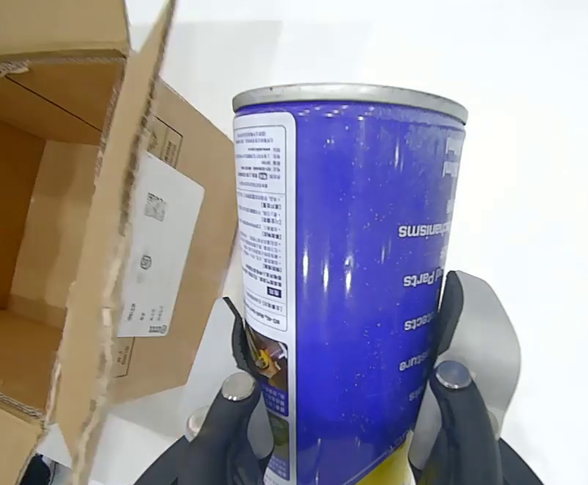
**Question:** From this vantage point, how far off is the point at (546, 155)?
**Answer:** 28.3cm

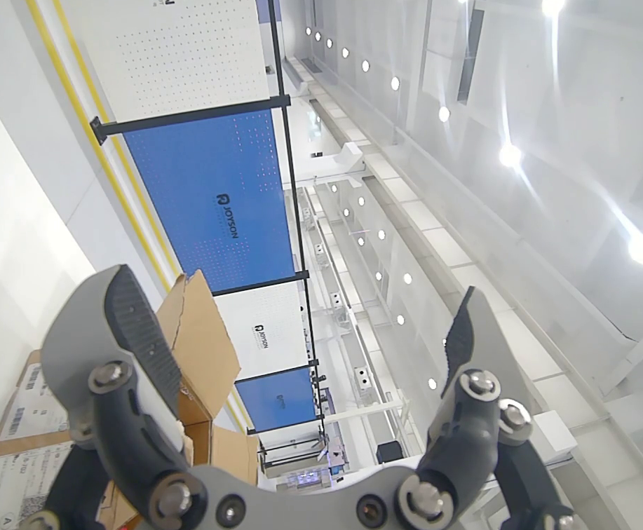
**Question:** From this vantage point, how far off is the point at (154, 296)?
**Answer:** 239.7cm

